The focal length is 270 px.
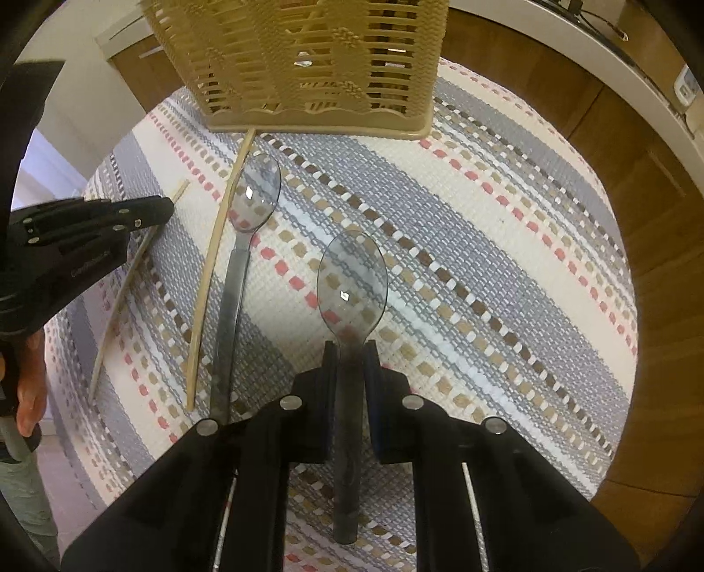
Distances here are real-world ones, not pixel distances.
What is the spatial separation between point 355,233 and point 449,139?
0.341 ft

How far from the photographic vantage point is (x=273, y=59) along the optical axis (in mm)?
114

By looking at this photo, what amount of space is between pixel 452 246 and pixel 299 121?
13.6cm

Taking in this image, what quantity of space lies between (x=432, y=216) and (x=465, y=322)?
63mm

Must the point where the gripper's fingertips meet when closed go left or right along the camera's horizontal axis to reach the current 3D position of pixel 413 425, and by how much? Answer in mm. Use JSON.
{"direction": "right", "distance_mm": 17}

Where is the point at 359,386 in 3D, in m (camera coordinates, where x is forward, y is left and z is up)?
(0.127, -0.004, -0.049)

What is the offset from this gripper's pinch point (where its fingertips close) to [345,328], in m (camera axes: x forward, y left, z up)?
(0.006, 0.004, 0.015)

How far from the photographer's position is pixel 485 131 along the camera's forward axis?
16.7 centimetres

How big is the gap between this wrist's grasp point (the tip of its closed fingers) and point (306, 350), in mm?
24

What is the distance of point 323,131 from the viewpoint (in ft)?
0.559

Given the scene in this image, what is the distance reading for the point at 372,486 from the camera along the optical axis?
0.365 feet

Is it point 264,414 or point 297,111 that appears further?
point 297,111

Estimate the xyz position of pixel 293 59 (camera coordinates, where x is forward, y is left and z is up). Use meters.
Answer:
(0.114, 0.034, 0.132)

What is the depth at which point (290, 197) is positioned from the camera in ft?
0.520

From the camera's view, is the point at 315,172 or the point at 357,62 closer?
the point at 357,62

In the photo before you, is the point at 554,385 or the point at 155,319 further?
the point at 155,319

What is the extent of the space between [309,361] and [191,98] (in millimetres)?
306

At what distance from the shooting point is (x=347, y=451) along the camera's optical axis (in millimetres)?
118

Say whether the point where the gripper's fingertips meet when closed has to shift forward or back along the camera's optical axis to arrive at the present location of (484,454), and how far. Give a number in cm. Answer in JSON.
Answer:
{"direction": "back", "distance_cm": 7.3}

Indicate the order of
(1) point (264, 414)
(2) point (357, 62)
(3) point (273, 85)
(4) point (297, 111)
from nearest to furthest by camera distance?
(1) point (264, 414) → (2) point (357, 62) → (3) point (273, 85) → (4) point (297, 111)

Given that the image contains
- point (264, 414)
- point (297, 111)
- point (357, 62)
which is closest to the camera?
point (264, 414)

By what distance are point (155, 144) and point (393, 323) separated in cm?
28.1

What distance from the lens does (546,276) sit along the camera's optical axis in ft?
0.441

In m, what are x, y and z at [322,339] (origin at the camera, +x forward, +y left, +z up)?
(0.134, 0.014, -0.027)

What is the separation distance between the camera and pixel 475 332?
0.425ft

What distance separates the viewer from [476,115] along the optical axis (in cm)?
17.3
